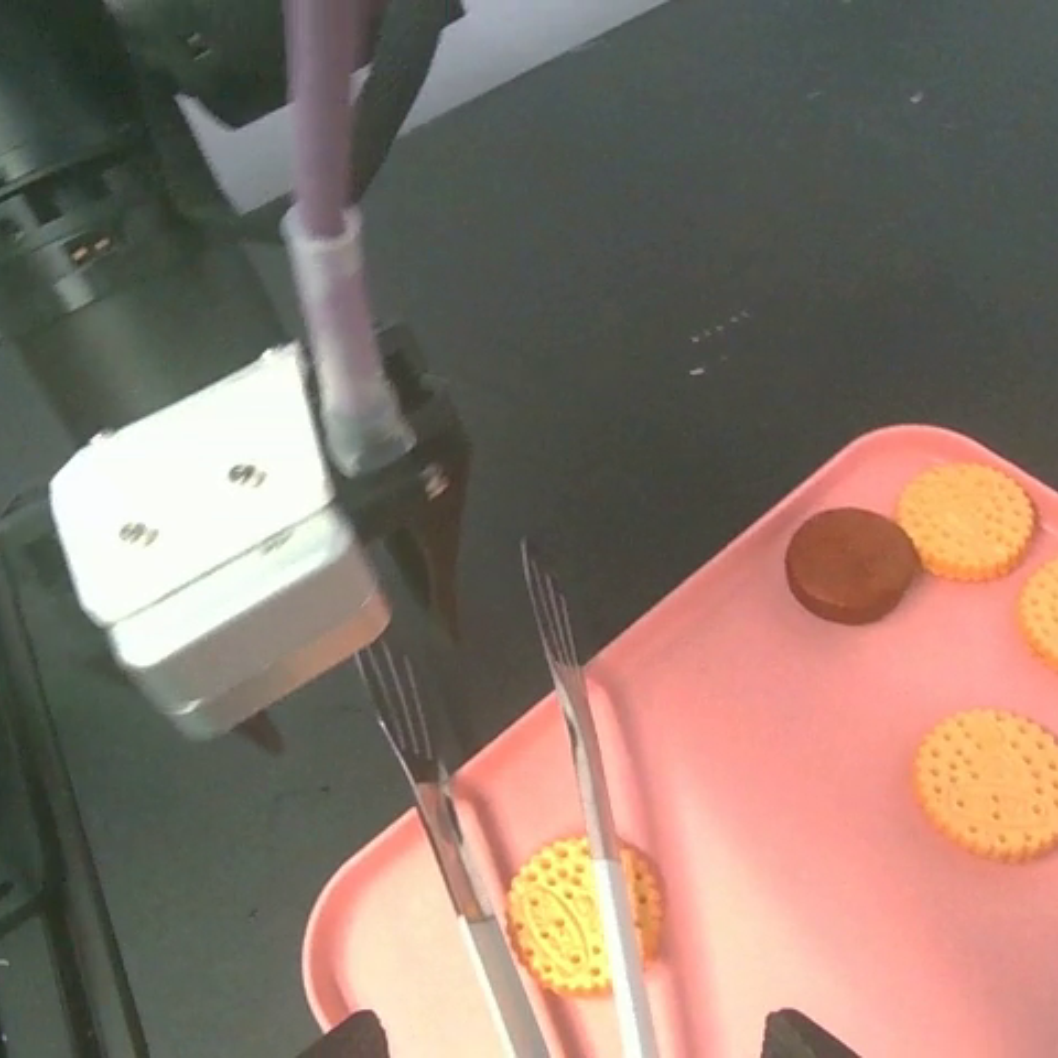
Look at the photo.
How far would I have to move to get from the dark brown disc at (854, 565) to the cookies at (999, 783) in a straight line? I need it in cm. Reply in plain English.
Taking depth into account, the dark brown disc and the cookies are 8.6 cm apart.
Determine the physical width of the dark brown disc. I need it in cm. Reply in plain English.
The true width of the dark brown disc is 4.5 cm.
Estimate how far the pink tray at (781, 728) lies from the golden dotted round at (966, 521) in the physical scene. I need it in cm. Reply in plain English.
The distance separating the golden dotted round and the pink tray is roughly 10.4 cm.
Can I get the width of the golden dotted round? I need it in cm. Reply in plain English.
The physical width of the golden dotted round comes out to 4.8 cm.
